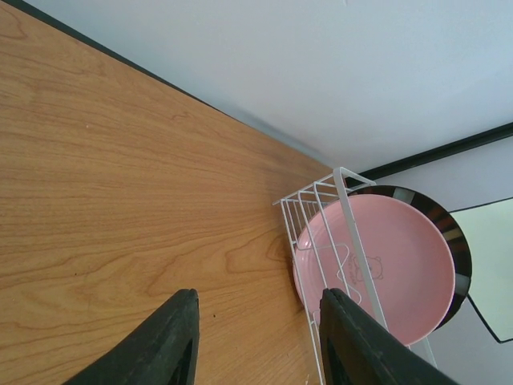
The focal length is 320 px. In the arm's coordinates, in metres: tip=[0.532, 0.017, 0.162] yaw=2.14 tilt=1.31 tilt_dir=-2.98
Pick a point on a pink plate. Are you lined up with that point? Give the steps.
Pink plate: at (406, 250)
Spot straight below the gripper: (21, 357)
Offset right in the image ≈ 0.336 m
Offset up in the image ≈ 0.161 m
Image right, in the arm's axes = (cos(yaw), sin(yaw)) = (cos(2.14), sin(2.14)) = (-0.539, 0.842)
Image up, in the arm's axes = (-sin(yaw), cos(yaw)) = (-0.842, -0.539)
Move = offset right × image right + offset up × image up = 0.336 × (-0.539, 0.842) + 0.161 × (-0.842, -0.539) = (-0.317, 0.196) m
Goal = tip + move = (0.532, 0.017) + (-0.317, 0.196) = (0.215, 0.213) m
Length of the move = √((-0.317)² + 0.196²) = 0.373 m
Lined up (within 0.02 m)? 0.373 ≥ 0.02, so no
